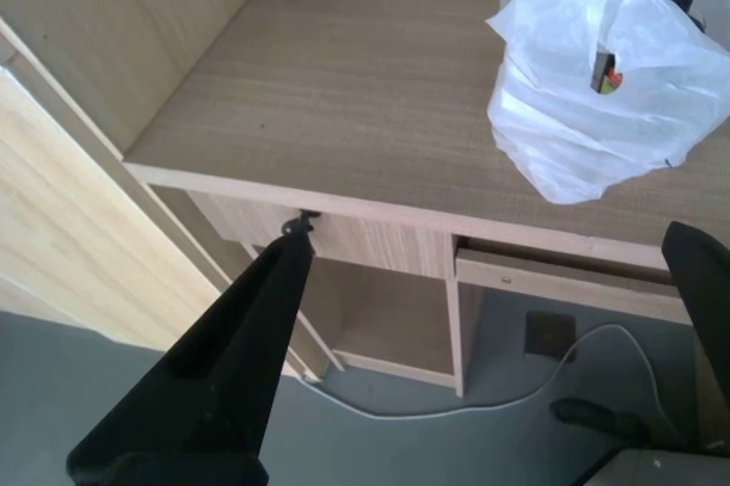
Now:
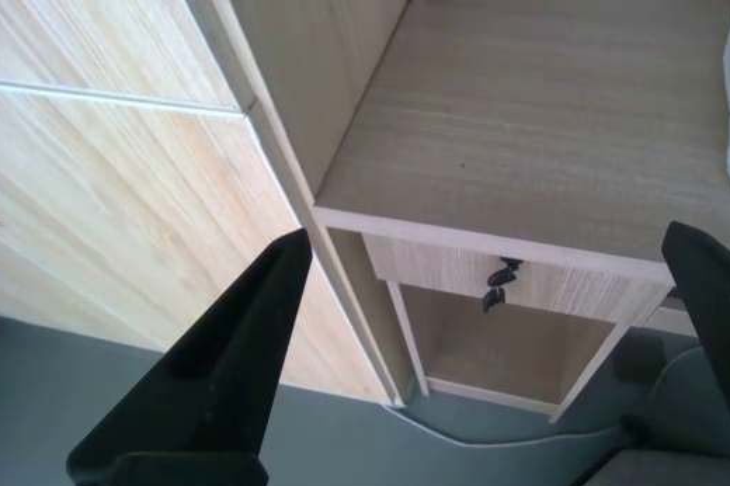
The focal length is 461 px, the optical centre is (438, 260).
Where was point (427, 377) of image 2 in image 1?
[333, 349]
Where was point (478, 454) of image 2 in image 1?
[386, 425]
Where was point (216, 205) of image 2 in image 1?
[36, 161]
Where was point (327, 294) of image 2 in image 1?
[177, 254]
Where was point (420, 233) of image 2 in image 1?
[216, 186]
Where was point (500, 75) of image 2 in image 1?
[320, 47]
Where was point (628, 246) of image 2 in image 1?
[388, 193]
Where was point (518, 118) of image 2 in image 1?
[325, 85]
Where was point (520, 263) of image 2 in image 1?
[318, 215]
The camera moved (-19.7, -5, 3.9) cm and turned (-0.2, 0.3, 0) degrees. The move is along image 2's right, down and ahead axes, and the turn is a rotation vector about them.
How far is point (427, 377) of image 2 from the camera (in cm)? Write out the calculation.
Same point in image 1: (333, 349)
Lens distortion: small
With the camera's turn undone = (333, 349) rotated by (0.2, -0.3, 0) degrees = (331, 347)
Disparity in x = 331 - 427 = -96 px
Pixels from centre = 331 - 438 = -107 px
Depth = (focal length * move right - pixels from centre * move ahead) / disparity = (461 * (-19.7) - (-107) * 3.9) / (-96) = (-9081.7 - (-417.3)) / (-96) = -8664.4 / (-96) = 90.3 cm
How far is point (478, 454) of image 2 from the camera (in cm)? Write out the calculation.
Same point in image 1: (386, 425)
Lens distortion: small
With the camera's turn undone = (386, 425) rotated by (0.2, -0.3, 0) degrees = (384, 423)
Disparity in x = 384 - 478 = -94 px
Pixels from centre = 384 - 438 = -54 px
Depth = (focal length * move right - pixels from centre * move ahead) / disparity = (461 * (-19.7) - (-54) * 3.9) / (-94) = (-9081.7 - (-210.6)) / (-94) = -8871.1 / (-94) = 94.4 cm
